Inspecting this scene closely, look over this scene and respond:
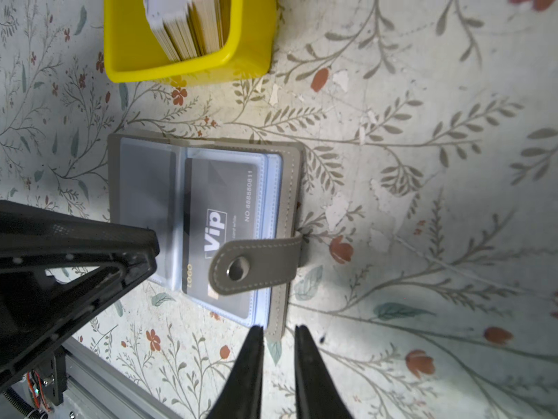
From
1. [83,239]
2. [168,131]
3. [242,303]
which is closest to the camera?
[83,239]

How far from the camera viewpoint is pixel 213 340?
0.17m

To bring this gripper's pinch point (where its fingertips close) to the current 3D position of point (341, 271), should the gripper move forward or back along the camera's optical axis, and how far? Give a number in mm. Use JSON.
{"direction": "forward", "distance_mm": 24}

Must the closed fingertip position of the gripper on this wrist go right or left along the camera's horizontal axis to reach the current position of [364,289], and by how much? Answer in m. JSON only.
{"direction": "right", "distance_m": 0.042}

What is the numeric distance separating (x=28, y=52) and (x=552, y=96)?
17.76 inches

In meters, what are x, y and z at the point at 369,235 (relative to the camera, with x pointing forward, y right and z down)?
(0.111, 0.043, 0.011)

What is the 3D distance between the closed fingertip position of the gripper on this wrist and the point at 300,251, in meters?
0.04

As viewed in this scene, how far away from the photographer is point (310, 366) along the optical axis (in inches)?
2.81

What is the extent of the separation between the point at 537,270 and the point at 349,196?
72 millimetres

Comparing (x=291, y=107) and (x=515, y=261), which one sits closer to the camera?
(x=515, y=261)

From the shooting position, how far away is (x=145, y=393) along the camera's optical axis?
8.47 inches

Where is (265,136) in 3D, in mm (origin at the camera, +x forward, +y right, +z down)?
(133, -8, -39)

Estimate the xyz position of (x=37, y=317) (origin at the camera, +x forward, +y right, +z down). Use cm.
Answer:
(12.3, -12.6, 5.3)

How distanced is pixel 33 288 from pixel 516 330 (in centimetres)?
21.8

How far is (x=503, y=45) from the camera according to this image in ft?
0.27

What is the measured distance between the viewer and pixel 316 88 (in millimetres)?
117

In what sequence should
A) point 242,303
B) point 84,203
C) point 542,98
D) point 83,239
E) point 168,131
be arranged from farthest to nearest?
point 84,203
point 168,131
point 242,303
point 83,239
point 542,98

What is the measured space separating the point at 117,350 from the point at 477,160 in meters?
0.31

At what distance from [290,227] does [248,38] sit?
8.2cm

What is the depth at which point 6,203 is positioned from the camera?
11.9 cm

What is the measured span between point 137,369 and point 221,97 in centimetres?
23.3

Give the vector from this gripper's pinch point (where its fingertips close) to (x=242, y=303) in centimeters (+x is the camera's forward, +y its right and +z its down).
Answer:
(4.6, -2.1, 0.4)

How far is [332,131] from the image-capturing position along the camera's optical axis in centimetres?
11.5

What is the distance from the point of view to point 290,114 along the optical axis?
12.4cm

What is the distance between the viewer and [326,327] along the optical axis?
12.6cm

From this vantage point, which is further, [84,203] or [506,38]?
[84,203]

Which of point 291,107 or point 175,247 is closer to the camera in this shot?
point 291,107
